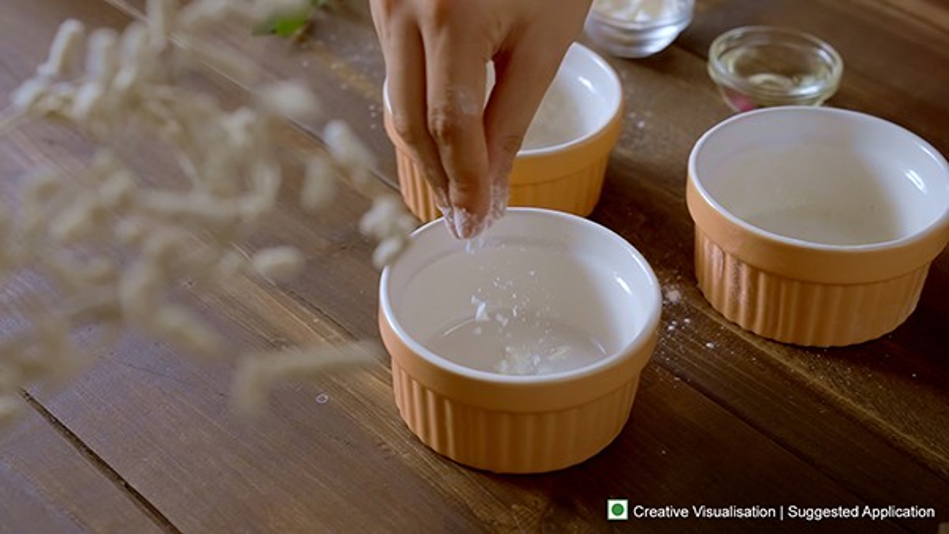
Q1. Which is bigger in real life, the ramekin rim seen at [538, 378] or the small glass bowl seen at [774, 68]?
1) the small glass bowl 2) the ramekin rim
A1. 2

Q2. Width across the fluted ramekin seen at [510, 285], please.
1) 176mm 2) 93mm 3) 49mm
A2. 2

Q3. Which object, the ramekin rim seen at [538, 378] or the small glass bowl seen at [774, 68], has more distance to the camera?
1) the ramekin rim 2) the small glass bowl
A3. 2

